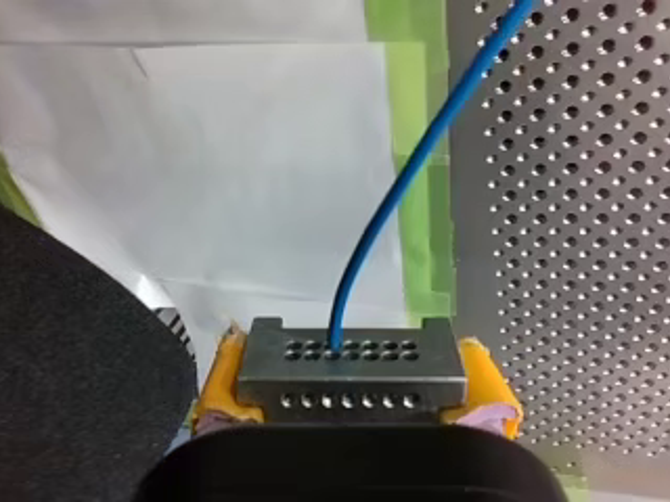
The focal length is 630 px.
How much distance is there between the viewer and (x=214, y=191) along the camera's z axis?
550 millimetres

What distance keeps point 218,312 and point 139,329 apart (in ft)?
0.290

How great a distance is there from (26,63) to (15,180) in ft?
0.453

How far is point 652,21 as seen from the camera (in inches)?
14.11

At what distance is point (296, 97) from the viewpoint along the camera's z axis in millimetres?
460

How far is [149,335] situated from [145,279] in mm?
62

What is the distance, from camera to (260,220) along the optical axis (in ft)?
1.813

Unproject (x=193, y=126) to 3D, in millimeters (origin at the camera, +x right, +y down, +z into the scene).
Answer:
(-113, -99, 509)

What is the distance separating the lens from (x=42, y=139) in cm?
56.8

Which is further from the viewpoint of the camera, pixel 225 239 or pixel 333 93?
pixel 225 239

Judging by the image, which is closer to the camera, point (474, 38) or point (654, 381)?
point (474, 38)

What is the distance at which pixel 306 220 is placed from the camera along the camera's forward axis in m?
0.531

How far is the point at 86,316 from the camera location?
0.630 meters

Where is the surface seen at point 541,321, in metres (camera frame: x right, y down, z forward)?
(0.168, 0.057, 0.511)

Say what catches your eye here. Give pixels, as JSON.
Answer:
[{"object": "connector", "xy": [352, 375]}, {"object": "blue cable", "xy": [398, 189]}]

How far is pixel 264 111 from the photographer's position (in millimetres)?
478

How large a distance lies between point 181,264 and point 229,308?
66 mm
